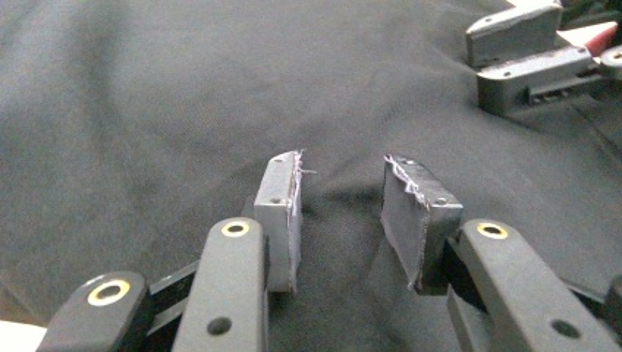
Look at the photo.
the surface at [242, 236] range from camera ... 69 millimeters
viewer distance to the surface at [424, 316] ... 111 millimeters
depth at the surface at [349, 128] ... 164 millimeters
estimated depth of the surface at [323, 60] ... 188 millimeters
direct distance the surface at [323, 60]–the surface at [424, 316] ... 144 millimeters
